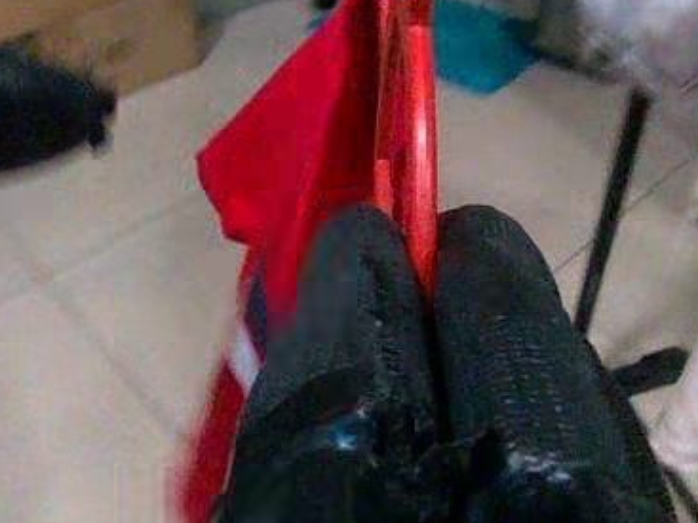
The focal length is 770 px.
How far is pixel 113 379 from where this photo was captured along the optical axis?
3.337 ft

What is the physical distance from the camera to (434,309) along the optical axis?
76 mm

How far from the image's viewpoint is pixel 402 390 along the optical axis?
0.063 meters

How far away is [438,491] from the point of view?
0.062 metres

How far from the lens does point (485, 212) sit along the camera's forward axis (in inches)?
3.41

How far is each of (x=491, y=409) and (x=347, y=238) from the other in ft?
0.081

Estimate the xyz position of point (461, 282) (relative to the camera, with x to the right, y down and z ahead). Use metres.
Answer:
(0.011, 0.002, 0.074)

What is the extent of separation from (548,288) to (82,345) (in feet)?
3.501

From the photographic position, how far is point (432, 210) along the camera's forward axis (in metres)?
0.083

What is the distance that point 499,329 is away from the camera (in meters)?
0.067

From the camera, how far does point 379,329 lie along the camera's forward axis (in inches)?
2.62

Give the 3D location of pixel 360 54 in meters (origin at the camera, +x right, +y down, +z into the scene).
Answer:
(0.002, -0.043, 0.154)

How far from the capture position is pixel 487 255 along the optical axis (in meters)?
0.076

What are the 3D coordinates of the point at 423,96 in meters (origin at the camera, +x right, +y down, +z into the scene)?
(0.008, -0.019, 0.086)
